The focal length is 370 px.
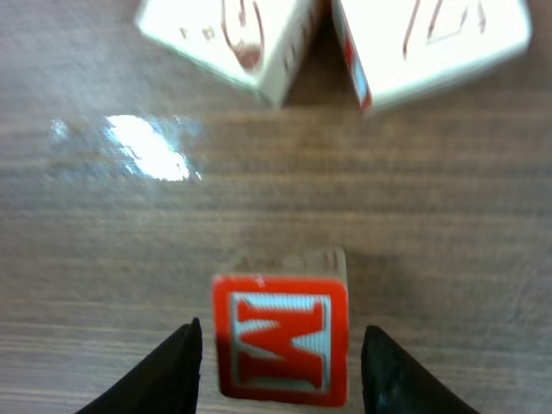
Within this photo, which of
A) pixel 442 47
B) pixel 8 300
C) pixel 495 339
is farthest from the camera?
pixel 8 300

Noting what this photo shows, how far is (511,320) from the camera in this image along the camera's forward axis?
0.10m

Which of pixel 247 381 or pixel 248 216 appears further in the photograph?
pixel 248 216

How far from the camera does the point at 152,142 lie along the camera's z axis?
0.11 metres

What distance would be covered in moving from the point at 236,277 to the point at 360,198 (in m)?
0.04

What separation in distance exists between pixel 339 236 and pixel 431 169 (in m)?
0.03

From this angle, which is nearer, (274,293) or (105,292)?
(274,293)

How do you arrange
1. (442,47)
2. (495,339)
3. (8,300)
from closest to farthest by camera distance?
(442,47) → (495,339) → (8,300)

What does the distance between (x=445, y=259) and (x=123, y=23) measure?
0.376 feet

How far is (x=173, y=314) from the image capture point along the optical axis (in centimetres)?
11.9

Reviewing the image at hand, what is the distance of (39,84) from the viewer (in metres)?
0.12

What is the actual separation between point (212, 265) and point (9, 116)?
80mm

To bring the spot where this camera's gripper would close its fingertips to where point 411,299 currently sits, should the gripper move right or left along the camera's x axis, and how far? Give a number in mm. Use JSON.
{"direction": "right", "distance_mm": 37}

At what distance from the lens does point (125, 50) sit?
110 mm

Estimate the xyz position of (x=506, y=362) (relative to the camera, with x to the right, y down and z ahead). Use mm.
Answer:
(65, 44, 104)

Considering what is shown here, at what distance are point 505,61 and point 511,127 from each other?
17 millimetres

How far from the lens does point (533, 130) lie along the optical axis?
0.10 meters

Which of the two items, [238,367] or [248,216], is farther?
[248,216]

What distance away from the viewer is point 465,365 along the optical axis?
10.6 cm

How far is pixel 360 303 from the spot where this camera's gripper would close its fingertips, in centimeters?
2.8

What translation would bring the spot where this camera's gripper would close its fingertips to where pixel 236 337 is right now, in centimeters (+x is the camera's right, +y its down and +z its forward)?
(-1.0, -0.7, -1.5)

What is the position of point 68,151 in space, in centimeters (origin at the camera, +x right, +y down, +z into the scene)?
(-6.5, -1.7, 11.7)

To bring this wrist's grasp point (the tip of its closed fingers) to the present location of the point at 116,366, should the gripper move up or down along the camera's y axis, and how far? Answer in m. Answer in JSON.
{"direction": "down", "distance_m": 0.019}

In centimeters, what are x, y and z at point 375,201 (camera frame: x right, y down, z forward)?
(2.8, -0.1, 10.4)

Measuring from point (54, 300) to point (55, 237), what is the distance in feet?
0.07

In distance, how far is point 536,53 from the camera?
3.63 inches

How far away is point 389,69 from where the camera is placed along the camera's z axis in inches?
2.80
